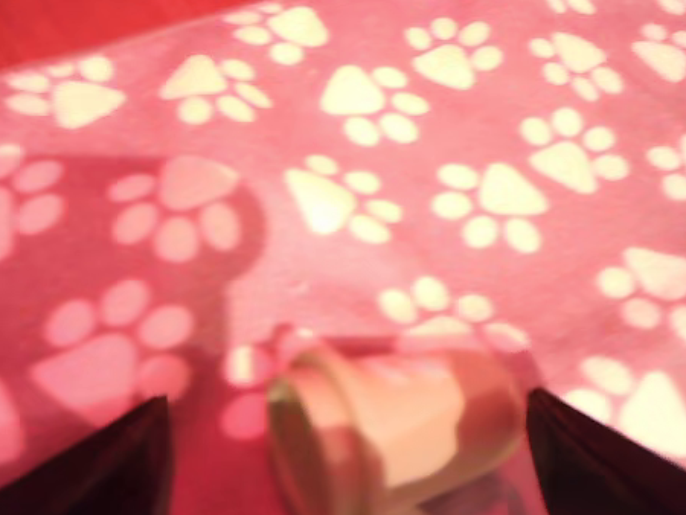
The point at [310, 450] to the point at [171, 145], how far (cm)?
approximately 9.8 centimetres
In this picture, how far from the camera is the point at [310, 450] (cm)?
approximately 12.1 centimetres
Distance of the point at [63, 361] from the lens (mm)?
approximately 144 millimetres
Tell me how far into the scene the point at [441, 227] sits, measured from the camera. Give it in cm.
approximately 18.3 centimetres
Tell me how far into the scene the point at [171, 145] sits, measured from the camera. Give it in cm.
approximately 18.3 centimetres
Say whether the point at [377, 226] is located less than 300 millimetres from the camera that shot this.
yes
